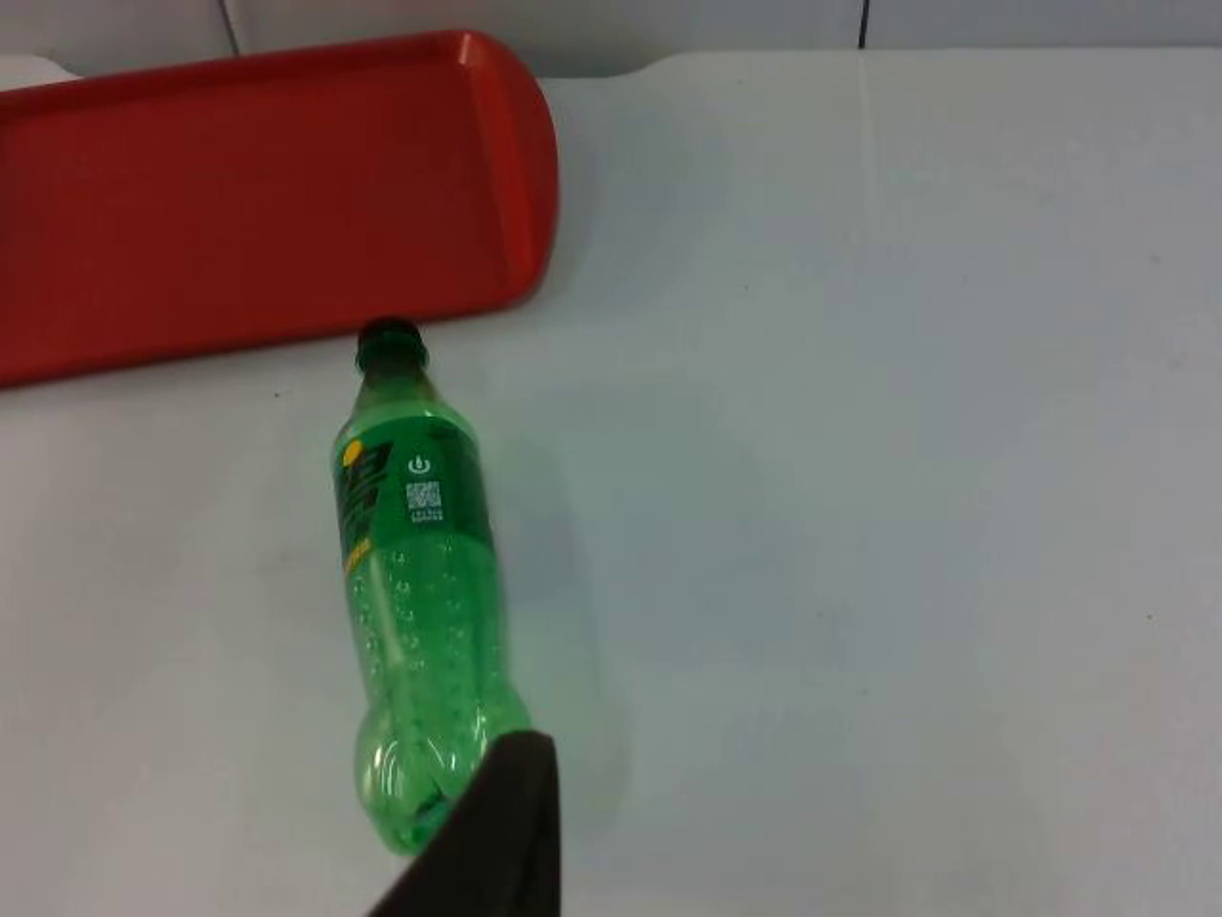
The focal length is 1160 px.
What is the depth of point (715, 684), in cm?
44.5
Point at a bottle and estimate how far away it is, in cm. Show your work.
Location: (422, 581)
Opposite edges: (346, 590), (496, 579)
Apparent size = √((496 - 346)² + (590 - 579)²) = 150 px
Physical size ≈ 5.5 cm
Depth = focal length × physical size / apparent size = 1160 × 5.5 / 150 = 42.5 cm
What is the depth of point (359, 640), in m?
0.418
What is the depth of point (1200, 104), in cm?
66.5
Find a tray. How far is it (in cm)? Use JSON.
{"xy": [264, 199], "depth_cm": 64.6}
